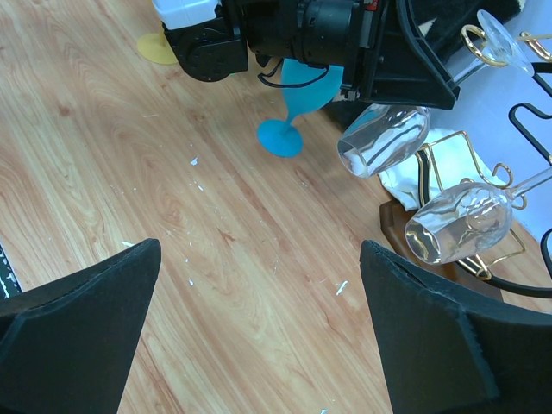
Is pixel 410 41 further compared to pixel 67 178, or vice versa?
pixel 67 178

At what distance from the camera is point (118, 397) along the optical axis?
0.362 ft

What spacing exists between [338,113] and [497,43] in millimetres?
288

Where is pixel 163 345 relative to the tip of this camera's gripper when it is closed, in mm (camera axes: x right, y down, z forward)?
(-101, 118, 177)

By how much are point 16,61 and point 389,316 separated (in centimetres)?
54.9

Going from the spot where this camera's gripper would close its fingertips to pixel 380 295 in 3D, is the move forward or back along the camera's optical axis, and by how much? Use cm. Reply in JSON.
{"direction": "back", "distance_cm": 2.7}

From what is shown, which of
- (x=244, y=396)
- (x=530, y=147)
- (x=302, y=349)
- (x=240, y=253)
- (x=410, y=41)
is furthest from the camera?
(x=530, y=147)

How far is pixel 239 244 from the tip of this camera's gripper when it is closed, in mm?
264

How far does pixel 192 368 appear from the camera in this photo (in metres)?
0.324

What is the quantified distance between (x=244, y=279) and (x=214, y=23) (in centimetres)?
26.5

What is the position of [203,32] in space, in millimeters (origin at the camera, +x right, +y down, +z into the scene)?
(-64, -157, 304)

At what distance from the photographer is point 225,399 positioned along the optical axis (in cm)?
32.0

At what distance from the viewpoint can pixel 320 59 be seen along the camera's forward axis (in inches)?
12.73

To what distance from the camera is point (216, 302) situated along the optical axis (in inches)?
14.33

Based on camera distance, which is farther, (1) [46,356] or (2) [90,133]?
(2) [90,133]

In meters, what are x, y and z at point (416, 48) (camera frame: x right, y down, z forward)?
(0.122, -0.134, 0.285)

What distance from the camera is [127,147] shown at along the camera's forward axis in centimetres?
42.6

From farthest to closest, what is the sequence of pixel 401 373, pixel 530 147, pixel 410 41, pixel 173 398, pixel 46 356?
1. pixel 530 147
2. pixel 173 398
3. pixel 410 41
4. pixel 401 373
5. pixel 46 356

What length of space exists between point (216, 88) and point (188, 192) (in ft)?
0.677

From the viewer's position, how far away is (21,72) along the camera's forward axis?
1.418ft

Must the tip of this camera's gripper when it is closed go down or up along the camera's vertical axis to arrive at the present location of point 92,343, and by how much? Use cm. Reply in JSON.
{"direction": "down", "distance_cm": 2.0}

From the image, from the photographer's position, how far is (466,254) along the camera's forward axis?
0.322 meters

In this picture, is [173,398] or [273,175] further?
[273,175]

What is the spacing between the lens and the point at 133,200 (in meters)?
0.393

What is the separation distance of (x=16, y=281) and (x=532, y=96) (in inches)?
30.42

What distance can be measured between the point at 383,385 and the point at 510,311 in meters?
0.363

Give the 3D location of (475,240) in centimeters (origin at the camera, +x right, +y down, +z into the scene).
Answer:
(18.7, 3.3, 30.8)
